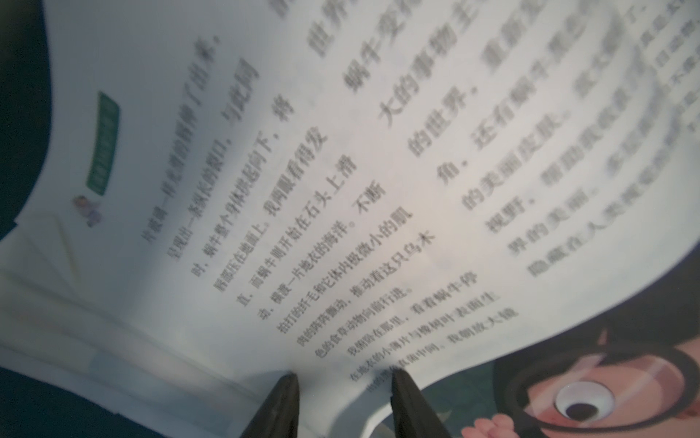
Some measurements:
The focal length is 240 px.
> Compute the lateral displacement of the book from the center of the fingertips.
left by 0.1 inches
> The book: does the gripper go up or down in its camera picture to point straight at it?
up
